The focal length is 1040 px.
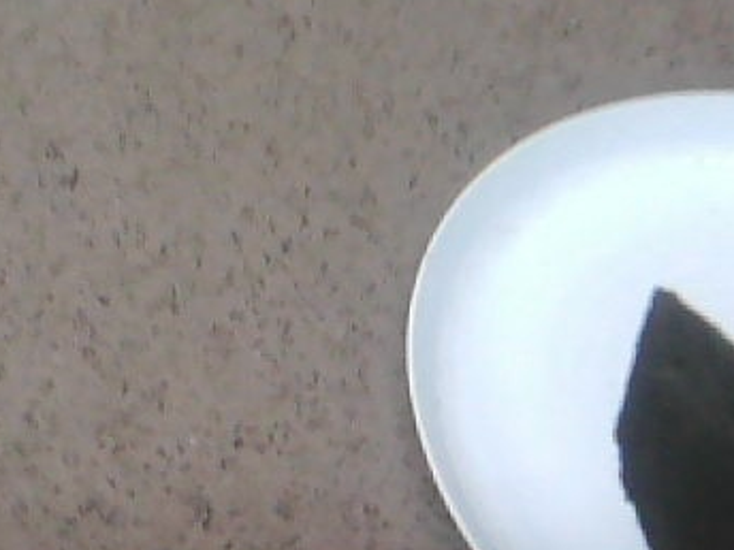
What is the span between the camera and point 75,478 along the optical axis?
0.27 meters

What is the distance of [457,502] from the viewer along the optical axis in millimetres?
253

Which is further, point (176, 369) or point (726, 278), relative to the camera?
point (726, 278)

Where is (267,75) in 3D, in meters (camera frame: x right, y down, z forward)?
(-0.034, -0.068, 0.352)

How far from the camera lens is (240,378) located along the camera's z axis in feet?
0.94

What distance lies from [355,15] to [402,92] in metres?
0.04

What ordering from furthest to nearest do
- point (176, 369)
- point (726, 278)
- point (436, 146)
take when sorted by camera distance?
point (436, 146) > point (726, 278) > point (176, 369)

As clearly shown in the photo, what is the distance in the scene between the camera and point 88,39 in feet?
1.19

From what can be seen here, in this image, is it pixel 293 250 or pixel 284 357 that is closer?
pixel 284 357

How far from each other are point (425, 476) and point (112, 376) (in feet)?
0.29

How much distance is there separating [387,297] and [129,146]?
0.10 meters

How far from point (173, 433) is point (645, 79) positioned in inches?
7.59

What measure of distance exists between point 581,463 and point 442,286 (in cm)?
5.5

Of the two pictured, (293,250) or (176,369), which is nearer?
(176,369)

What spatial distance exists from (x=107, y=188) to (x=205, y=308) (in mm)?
56

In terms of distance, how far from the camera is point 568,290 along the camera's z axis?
0.31m

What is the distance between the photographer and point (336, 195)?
0.32 m

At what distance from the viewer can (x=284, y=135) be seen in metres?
0.34

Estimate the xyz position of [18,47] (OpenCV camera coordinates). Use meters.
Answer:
(-0.125, -0.081, 0.359)

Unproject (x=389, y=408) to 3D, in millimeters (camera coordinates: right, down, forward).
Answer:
(6, 35, 283)

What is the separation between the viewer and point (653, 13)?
1.211 ft

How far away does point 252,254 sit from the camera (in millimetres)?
310

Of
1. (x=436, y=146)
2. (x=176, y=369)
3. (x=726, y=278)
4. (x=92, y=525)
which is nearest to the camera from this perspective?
(x=92, y=525)
